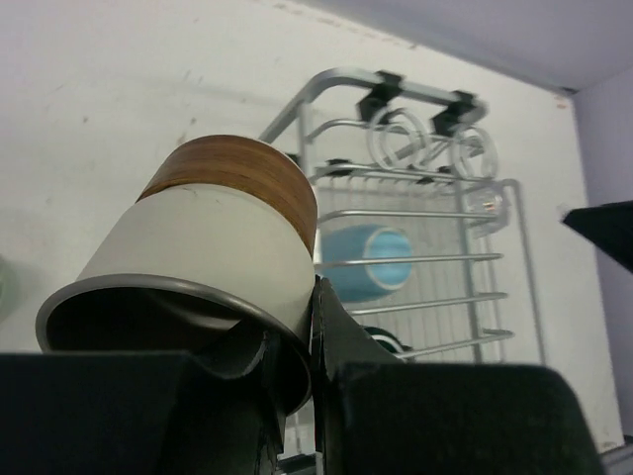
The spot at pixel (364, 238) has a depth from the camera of 34.8 cm.
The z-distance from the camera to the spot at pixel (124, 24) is 41.6 cm.
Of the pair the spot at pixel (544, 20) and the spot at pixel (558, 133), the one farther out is the spot at pixel (558, 133).
